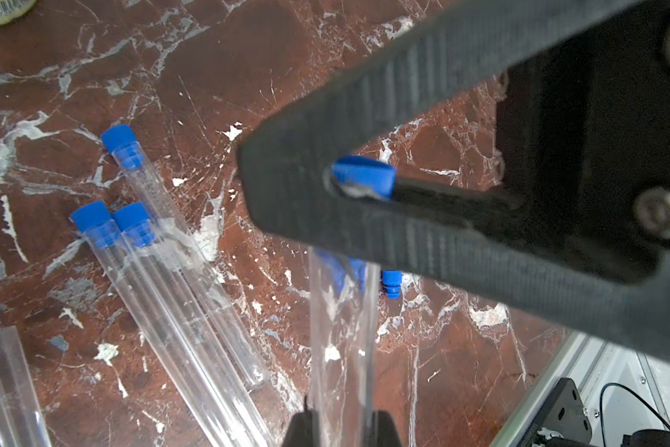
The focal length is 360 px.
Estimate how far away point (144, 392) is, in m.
0.19
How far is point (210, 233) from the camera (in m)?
0.22
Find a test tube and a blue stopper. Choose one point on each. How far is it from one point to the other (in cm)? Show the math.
Test tube: at (121, 142), depth ≈ 19.2 cm
Blue stopper: at (131, 217), depth ≈ 18.8 cm
Gap across the image ≈ 3.9 cm
Depth gap = 19.2 − 18.8 = 0.4 cm
Total distance = √(gap across the image² + depth gap²) = √(3.9² + 0.4²) = 3.9 cm
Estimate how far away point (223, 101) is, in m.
0.24
